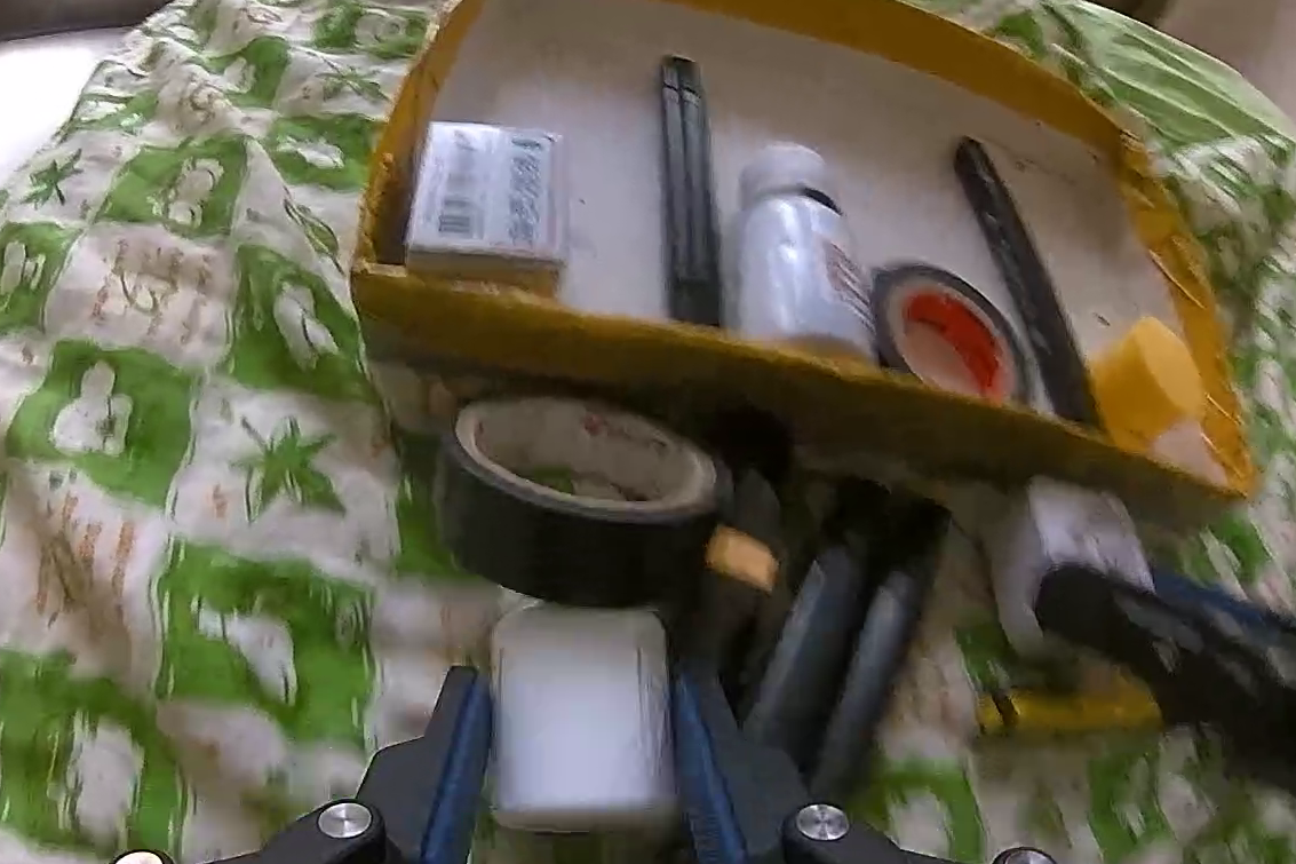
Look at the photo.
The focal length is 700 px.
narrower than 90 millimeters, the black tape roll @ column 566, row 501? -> yes
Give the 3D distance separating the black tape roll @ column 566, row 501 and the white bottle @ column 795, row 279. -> about 88 millimeters
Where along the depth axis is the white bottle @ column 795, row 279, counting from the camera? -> about 155 millimeters
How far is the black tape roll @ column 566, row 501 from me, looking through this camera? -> about 109 millimeters
